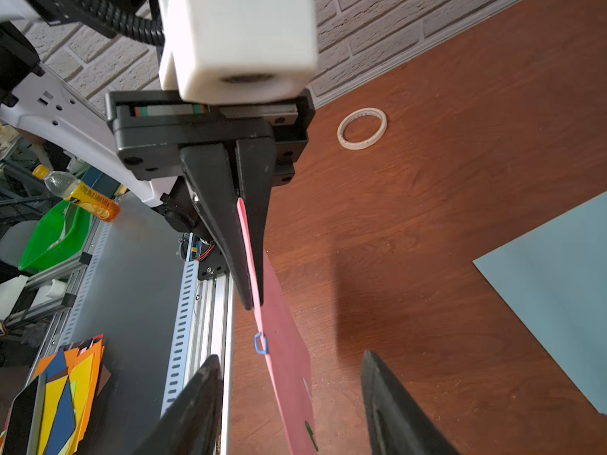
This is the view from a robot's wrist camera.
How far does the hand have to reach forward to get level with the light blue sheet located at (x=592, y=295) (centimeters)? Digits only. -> 13.2
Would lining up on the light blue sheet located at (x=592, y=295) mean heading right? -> yes
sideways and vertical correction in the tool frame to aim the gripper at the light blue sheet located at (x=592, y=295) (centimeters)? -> right: 28.8, down: 8.1
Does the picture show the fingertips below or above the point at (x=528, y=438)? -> above
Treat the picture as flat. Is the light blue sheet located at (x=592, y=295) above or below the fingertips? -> above
